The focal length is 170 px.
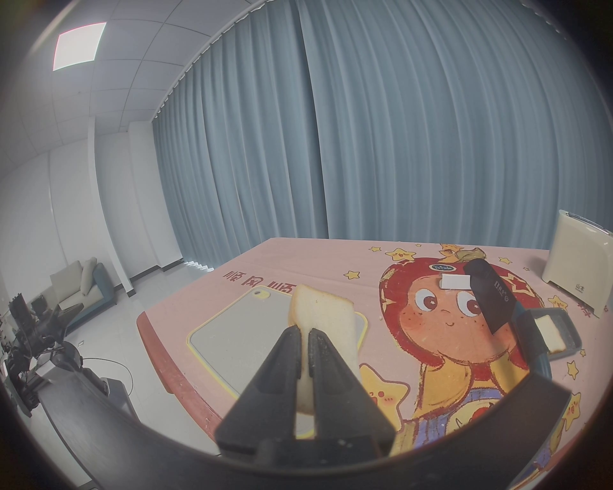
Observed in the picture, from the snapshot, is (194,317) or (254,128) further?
(254,128)

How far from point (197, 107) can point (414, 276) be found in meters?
2.392

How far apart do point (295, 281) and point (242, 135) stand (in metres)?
1.354

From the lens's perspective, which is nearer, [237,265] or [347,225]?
[237,265]

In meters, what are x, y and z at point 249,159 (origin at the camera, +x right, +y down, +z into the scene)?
(-0.467, -0.709, 1.249)

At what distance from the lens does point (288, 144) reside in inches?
40.65

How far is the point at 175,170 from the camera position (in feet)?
6.154

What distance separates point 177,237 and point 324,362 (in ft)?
11.350

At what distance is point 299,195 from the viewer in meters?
1.148

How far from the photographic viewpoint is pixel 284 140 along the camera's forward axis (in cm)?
102.3

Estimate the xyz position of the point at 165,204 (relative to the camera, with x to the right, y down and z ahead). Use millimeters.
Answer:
(-2530, -739, 2401)

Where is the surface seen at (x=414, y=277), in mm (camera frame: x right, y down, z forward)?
(233, 69, 313)

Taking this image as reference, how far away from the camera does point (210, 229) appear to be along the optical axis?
1873 mm

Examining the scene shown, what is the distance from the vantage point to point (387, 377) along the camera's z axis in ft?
0.480

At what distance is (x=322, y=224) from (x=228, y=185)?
1.025 meters

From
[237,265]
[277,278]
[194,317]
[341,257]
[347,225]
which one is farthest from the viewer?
[347,225]

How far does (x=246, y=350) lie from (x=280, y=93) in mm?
1397

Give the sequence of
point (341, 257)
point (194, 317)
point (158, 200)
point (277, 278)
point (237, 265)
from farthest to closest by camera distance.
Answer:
point (158, 200)
point (237, 265)
point (341, 257)
point (277, 278)
point (194, 317)

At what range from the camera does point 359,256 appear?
1.478 feet

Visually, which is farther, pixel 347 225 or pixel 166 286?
pixel 166 286

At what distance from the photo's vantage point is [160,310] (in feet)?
1.021

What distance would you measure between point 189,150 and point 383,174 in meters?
2.122

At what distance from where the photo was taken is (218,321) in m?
0.271
